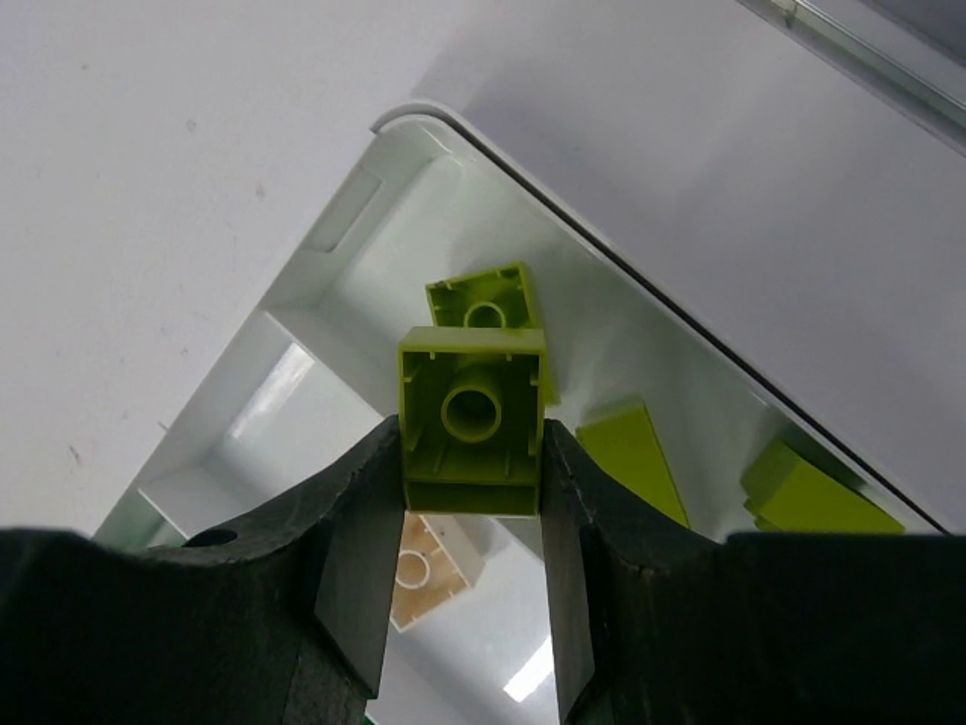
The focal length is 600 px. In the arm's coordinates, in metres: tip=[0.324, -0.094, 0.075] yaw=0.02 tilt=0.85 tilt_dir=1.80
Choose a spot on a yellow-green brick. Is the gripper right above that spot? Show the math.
Yellow-green brick: at (471, 408)
Spot straight below the gripper: (473, 433)
Gap right in the picture ≈ 0.001 m
Gap up in the picture ≈ 0.007 m
Picture right, in the arm's axes = (cos(yaw), sin(yaw)) = (cos(0.02), sin(0.02)) = (1.000, 0.020)
Picture up, in the arm's axes = (-sin(yaw), cos(yaw)) = (-0.020, 1.000)
Move = gap right × picture right + gap up × picture up = 0.001 × (1.000, 0.020) + 0.007 × (-0.020, 1.000) = (0.001, 0.007) m
New position = tip + move = (0.324, -0.094) + (0.001, 0.007) = (0.325, -0.087) m
Distance to move = √(0.001² + 0.007²) = 0.007 m
Lined up (within 0.02 m)? 0.007 < 0.02, so yes
